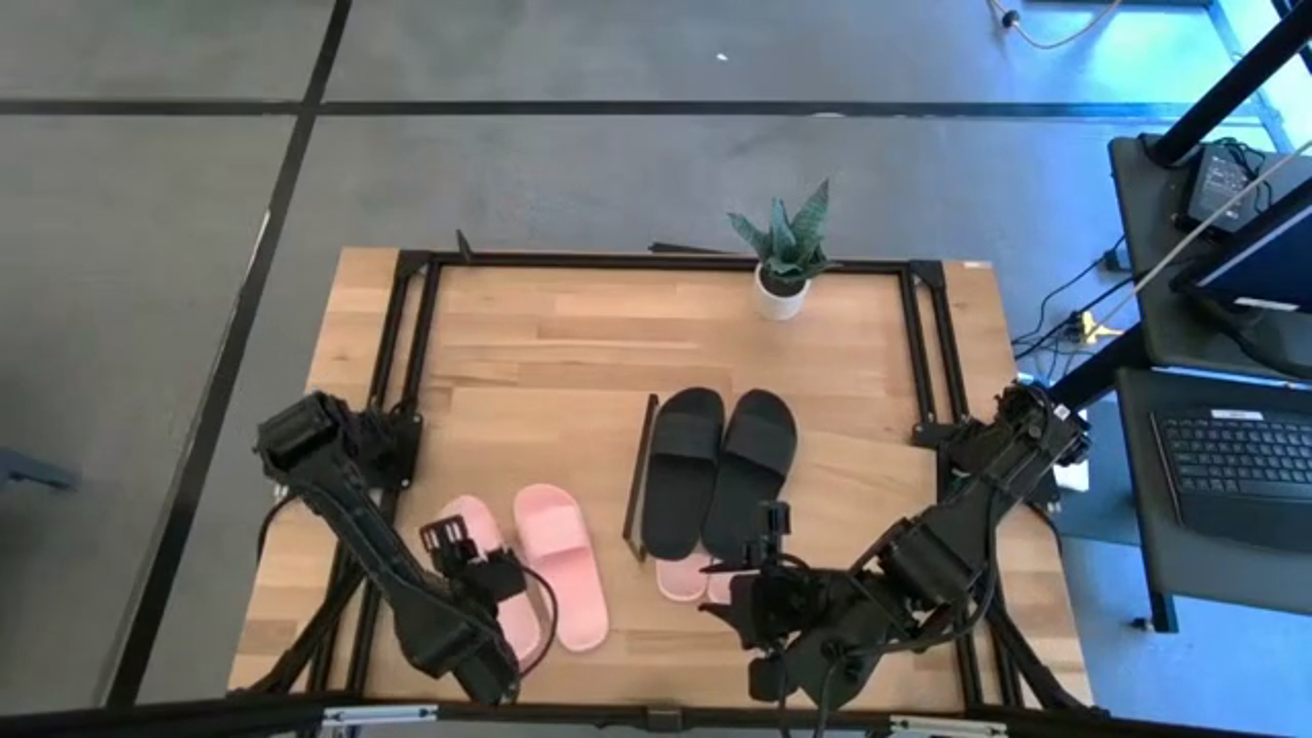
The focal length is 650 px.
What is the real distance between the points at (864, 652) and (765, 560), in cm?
16.3
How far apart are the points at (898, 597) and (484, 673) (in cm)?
44.3
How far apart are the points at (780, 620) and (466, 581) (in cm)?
39.5
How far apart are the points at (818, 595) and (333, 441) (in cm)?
50.8
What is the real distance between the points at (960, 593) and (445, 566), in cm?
60.8
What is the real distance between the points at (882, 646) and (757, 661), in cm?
13.2
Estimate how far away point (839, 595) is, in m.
0.576
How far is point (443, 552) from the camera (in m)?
0.824
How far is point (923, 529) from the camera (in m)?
0.534
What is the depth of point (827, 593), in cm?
58.5
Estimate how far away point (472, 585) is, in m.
0.783
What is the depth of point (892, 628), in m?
0.525
